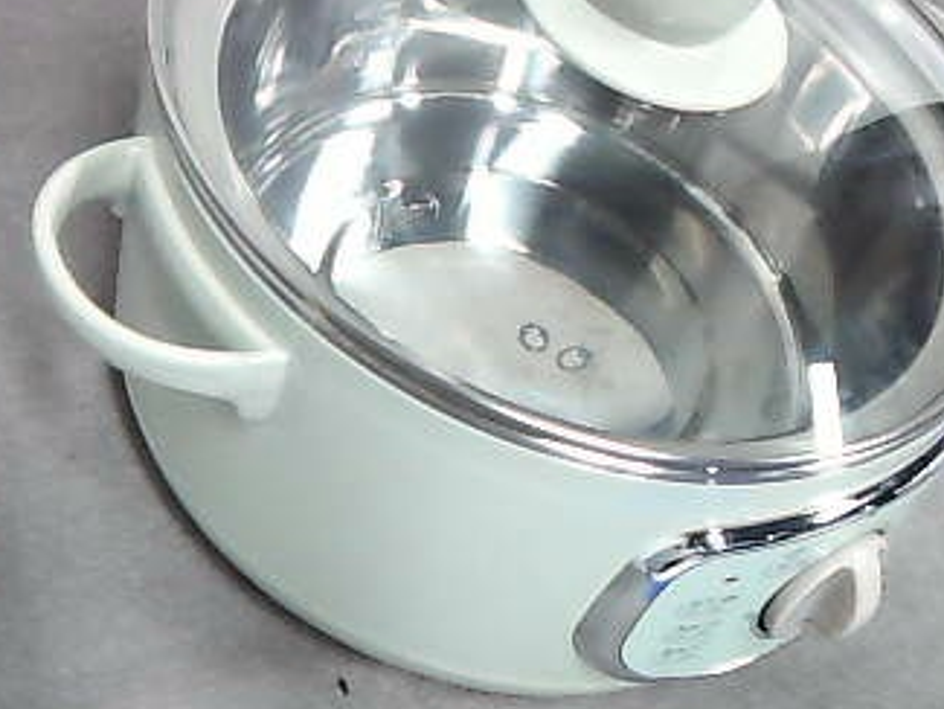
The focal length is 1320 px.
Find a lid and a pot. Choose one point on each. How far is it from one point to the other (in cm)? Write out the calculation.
Lid: pixel (602, 155), depth ≈ 45.3 cm
Pot: pixel (416, 475), depth ≈ 29.8 cm
Gap across the image ≈ 12.9 cm
Depth gap = 45.3 − 29.8 = 15.5 cm
Distance = √(gap across the image² + depth gap²) = √(12.9² + 15.5²) = 20.2 cm
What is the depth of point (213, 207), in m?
0.291
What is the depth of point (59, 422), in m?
0.409
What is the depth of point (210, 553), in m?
0.400
